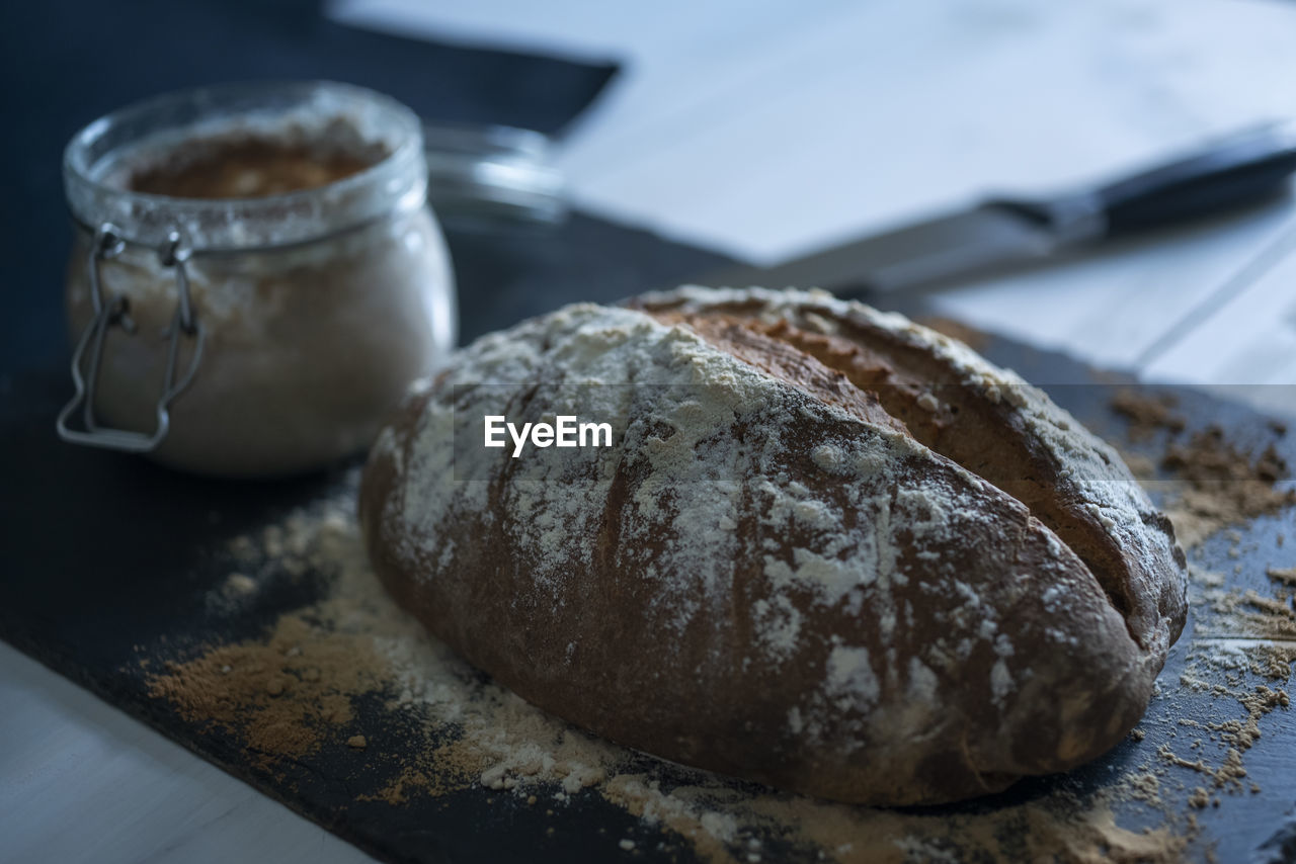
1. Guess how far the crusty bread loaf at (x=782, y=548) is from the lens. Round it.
0.42 metres.
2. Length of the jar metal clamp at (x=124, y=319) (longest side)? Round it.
0.07 metres.
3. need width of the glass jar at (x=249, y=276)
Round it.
0.12 metres.
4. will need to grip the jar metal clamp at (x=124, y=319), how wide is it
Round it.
0.03 metres.
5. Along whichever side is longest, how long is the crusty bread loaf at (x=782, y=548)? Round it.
0.20 metres.
